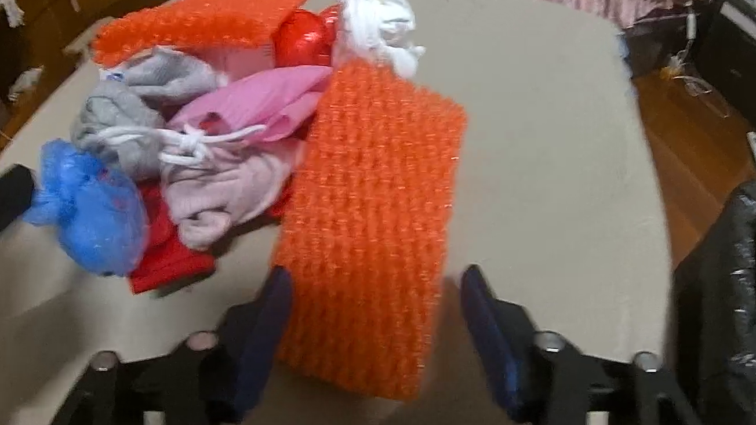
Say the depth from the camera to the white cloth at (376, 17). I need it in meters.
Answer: ~0.154 m
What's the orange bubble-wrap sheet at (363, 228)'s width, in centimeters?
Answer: ~5.7 cm
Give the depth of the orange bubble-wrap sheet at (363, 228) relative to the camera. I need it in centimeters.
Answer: ~12.0 cm
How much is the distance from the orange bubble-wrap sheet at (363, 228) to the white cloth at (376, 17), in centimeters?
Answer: ~10.0 cm
